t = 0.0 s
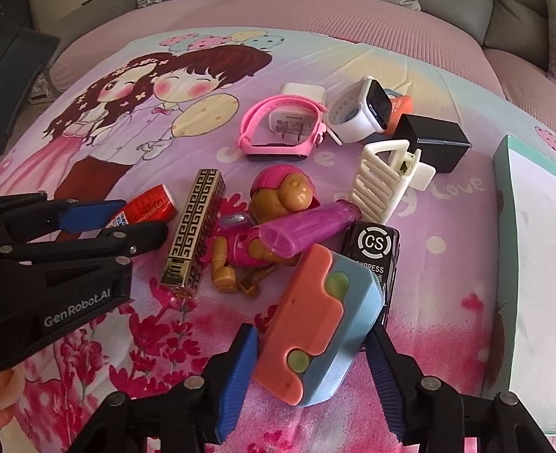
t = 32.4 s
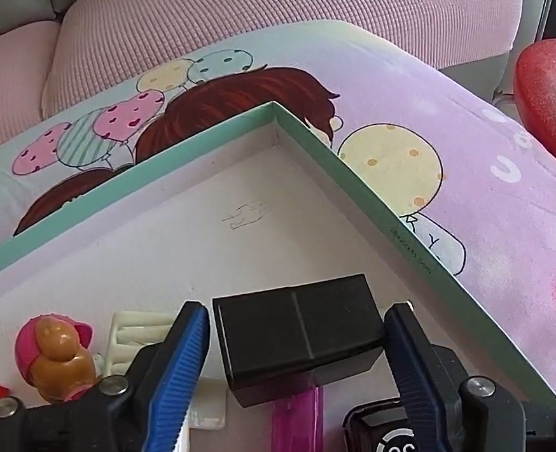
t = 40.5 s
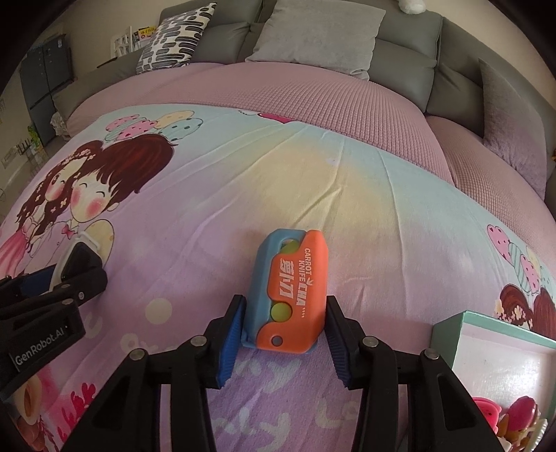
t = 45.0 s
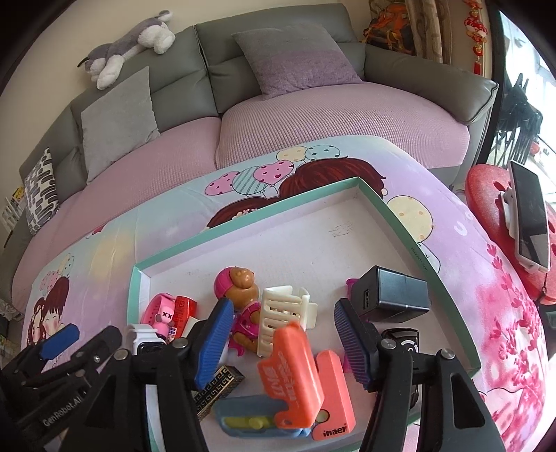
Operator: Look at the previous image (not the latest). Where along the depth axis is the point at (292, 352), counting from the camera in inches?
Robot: roughly 3.7 inches
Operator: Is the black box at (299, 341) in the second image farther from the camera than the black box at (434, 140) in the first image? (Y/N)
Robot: N
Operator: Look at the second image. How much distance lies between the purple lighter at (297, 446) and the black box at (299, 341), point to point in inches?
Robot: roughly 2.2 inches
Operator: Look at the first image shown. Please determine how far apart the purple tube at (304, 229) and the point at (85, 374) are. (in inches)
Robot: roughly 6.3 inches
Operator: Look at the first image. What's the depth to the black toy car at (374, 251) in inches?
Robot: roughly 5.2 inches
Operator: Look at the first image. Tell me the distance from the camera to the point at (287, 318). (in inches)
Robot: roughly 4.4 inches
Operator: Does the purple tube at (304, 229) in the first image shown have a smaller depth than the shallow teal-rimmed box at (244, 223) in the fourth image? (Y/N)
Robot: Y
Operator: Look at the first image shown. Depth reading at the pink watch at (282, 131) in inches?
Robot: roughly 8.4 inches
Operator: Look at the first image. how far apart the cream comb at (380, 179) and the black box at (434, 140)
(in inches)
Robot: roughly 2.5 inches
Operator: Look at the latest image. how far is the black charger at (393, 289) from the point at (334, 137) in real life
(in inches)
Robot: roughly 12.7 inches
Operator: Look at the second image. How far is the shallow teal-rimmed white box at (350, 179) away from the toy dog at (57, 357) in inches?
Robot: roughly 6.0 inches
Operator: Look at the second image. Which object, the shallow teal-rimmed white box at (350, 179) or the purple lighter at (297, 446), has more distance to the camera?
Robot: the shallow teal-rimmed white box
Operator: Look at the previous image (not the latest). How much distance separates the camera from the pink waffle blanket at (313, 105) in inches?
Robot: roughly 11.6 inches
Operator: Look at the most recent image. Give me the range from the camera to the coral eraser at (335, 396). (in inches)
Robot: roughly 4.6 inches
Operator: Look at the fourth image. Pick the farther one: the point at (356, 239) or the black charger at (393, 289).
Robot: the point at (356, 239)
